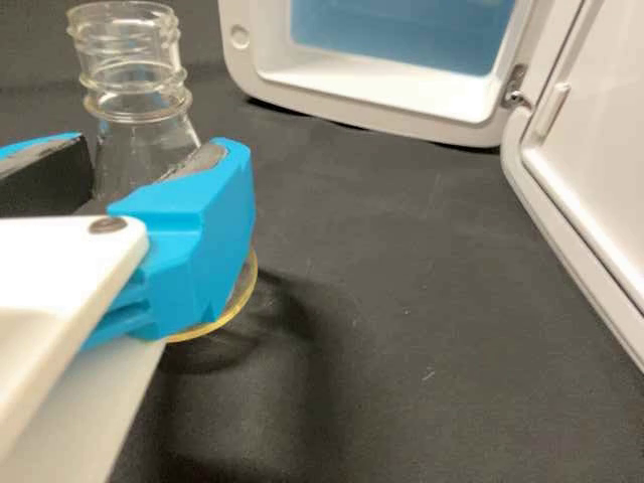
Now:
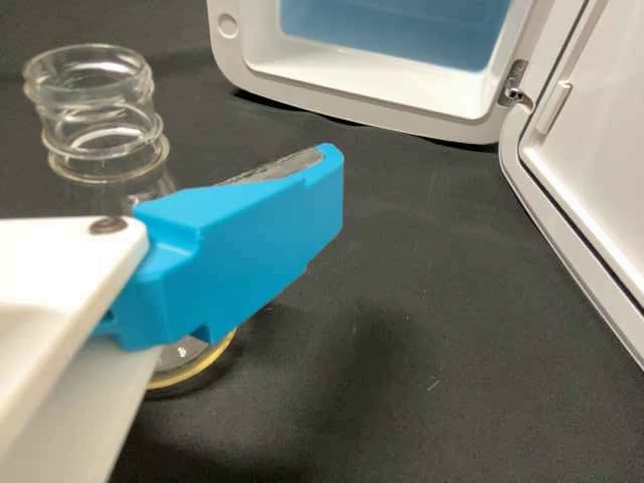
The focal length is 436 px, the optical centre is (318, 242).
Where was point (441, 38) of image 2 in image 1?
[448, 45]
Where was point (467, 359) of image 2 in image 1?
[463, 352]
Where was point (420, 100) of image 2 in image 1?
[425, 104]
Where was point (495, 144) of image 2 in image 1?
[498, 146]
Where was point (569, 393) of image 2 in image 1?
[563, 386]
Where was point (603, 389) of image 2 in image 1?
[598, 383]
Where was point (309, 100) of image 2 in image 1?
[317, 106]
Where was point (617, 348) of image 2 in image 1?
[614, 344]
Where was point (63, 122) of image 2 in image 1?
moved
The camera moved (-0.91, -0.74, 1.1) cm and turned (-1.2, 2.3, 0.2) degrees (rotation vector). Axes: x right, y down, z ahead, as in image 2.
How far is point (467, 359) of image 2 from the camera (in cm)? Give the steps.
Same point in image 1: (463, 352)
Lens distortion: small
With the camera's turn undone = (463, 352) rotated by (1.2, -2.3, -0.2) degrees = (443, 341)
Shift in x = 443 − 467 = -24 px
Pixels from centre = 443 − 318 = 125 px
Depth = (focal length × move right − pixels from centre × move ahead) ÷ shift = (436 × (-0.91) − 125 × 1.1) ÷ (-24) = (-396.76 − 137.5) ÷ (-24) = -534.26 ÷ (-24) = 22.3 cm
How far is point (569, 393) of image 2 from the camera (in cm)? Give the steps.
Same point in image 1: (563, 386)
Lens distortion: small
With the camera's turn undone = (563, 386) rotated by (1.2, -2.3, -0.2) degrees = (539, 372)
Shift in x = 539 − 569 = -30 px
Pixels from centre = 539 − 318 = 221 px
Depth = (focal length × move right − pixels from centre × move ahead) ÷ shift = (436 × (-0.91) − 221 × 1.1) ÷ (-30) = (-396.76 − 243.1) ÷ (-30) = -639.86 ÷ (-30) = 21.3 cm
